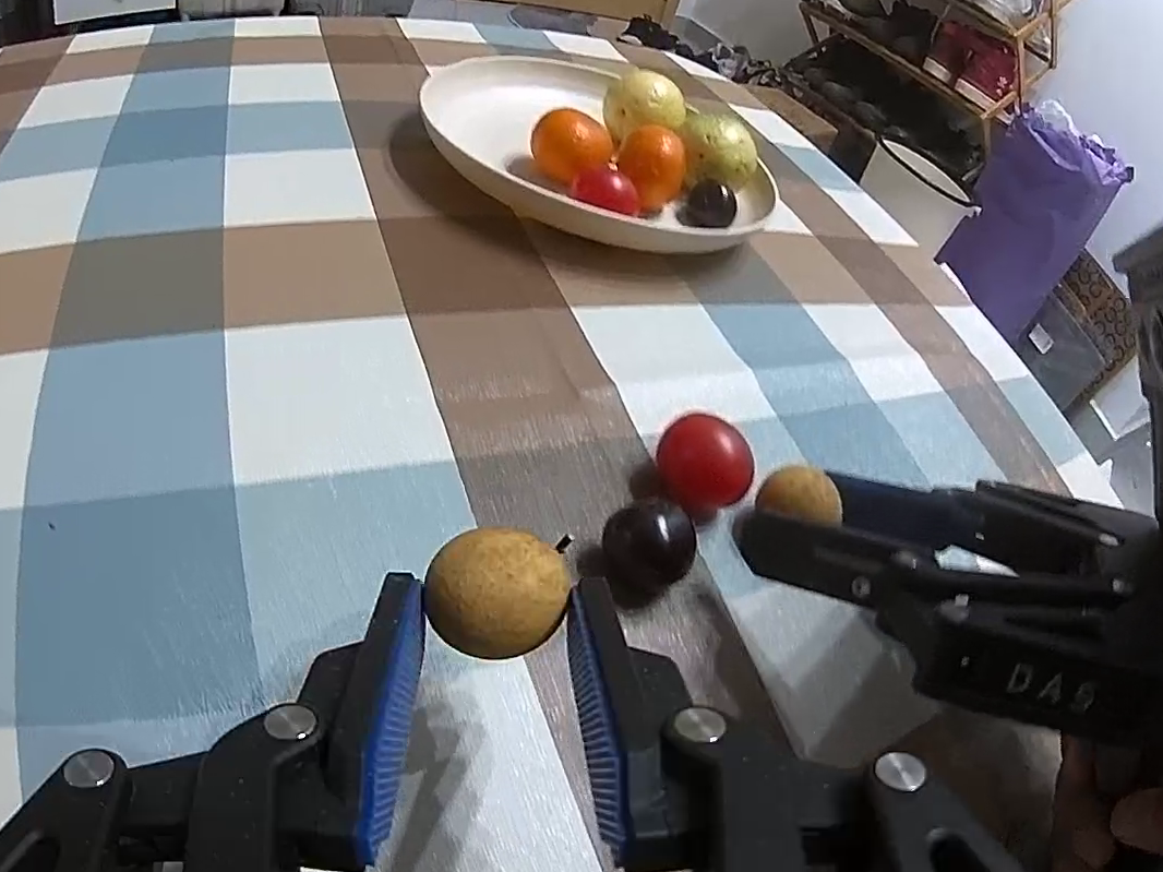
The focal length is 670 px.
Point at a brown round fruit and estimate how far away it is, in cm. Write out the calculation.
Location: (492, 587)
Edges: (424, 593), (568, 593)
Size in pixels = 568 - 424 = 144 px
True size ≈ 2.6 cm
Distance from the camera = focal length * true size / size in pixels = 670 * 2.6 / 144 = 12.1 cm
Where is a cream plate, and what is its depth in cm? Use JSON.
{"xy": [480, 105], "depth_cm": 35.2}
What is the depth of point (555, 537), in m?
0.192
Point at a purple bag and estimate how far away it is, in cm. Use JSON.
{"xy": [1044, 189], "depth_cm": 93.1}
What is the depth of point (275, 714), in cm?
8.0
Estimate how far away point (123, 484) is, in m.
0.172
